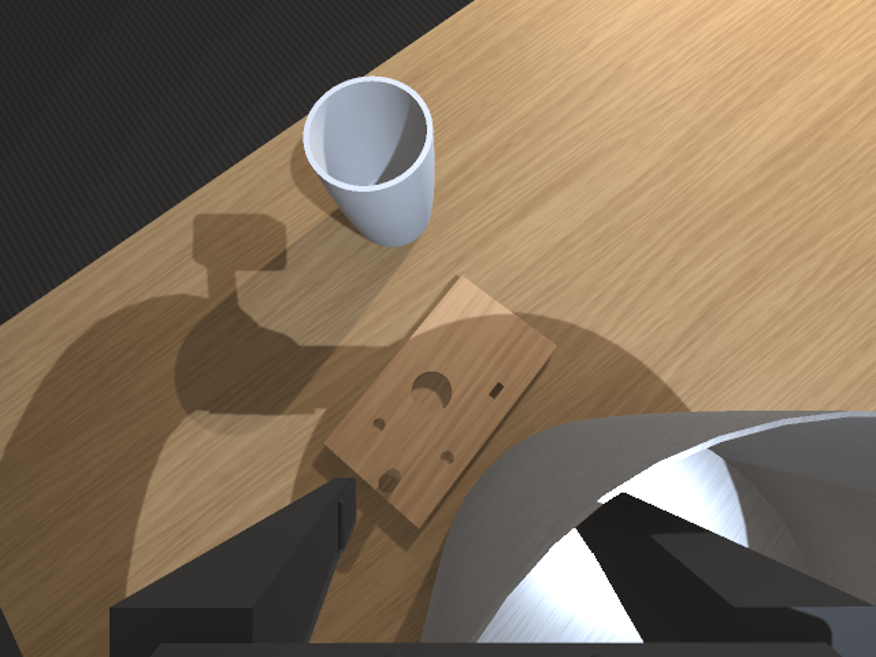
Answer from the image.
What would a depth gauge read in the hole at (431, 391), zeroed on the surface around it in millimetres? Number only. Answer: 8
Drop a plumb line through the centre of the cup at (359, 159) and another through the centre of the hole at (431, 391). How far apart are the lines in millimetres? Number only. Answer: 143
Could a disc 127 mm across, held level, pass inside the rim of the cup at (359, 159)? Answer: No.
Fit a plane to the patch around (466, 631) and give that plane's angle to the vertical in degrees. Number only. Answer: 0
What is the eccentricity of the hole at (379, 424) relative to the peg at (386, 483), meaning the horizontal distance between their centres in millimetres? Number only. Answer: 35
